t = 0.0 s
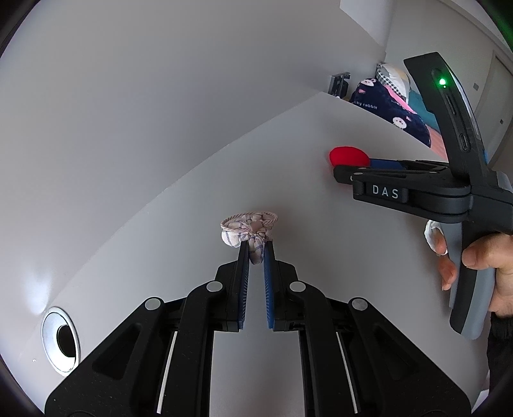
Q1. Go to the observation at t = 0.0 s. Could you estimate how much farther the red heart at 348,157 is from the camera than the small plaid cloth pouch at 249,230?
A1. 67 mm

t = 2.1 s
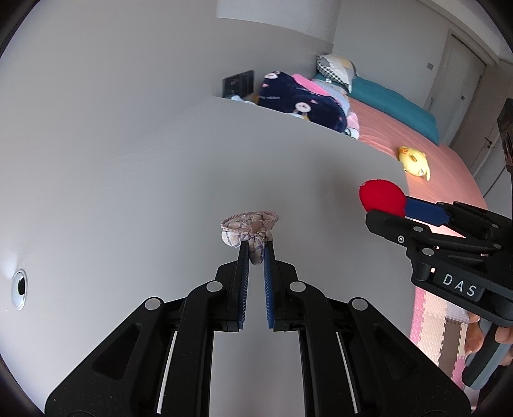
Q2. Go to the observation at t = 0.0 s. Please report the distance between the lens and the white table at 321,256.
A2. 143 mm

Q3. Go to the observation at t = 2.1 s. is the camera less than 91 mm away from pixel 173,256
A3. No

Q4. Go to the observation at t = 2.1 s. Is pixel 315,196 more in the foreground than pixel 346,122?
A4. Yes

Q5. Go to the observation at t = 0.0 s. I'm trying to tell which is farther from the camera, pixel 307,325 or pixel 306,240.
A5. Pixel 306,240

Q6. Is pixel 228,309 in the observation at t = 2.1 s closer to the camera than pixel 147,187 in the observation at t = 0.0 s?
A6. Yes

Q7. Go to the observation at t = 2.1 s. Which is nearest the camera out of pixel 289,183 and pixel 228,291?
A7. Pixel 228,291

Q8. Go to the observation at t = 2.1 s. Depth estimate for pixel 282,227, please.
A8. 216 mm

